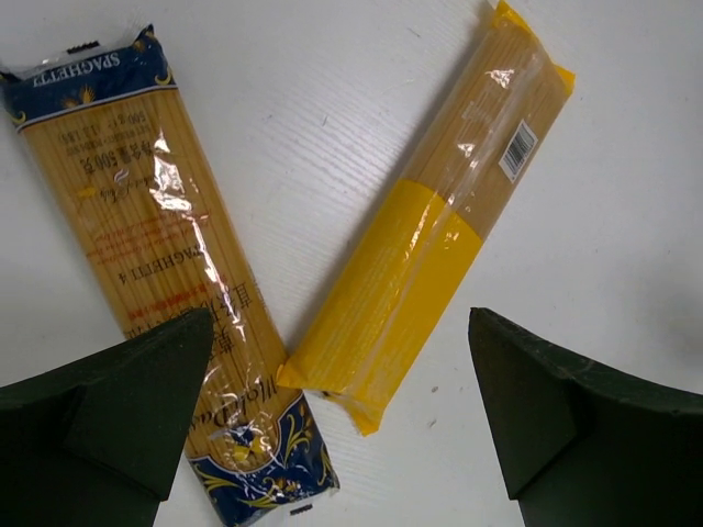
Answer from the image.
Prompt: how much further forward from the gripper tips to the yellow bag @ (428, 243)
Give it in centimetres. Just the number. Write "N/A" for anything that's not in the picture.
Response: 10.5

